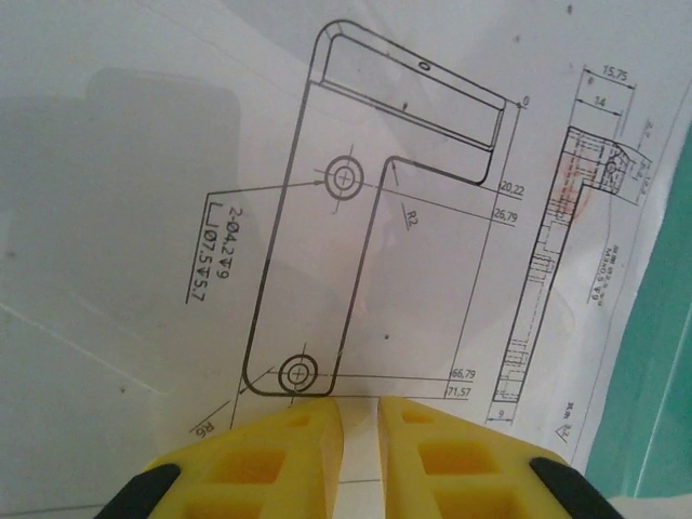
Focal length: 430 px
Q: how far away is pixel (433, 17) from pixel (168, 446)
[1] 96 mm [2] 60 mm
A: [1]
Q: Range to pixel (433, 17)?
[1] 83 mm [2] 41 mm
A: [1]
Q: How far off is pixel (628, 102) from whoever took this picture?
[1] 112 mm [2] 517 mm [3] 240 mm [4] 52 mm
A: [1]
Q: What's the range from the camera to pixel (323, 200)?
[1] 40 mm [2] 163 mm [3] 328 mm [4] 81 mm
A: [4]
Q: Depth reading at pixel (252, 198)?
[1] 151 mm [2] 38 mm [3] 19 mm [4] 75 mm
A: [4]
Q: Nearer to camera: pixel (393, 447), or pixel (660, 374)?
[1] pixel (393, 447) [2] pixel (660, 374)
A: [1]
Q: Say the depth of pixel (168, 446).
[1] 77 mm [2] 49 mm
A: [1]
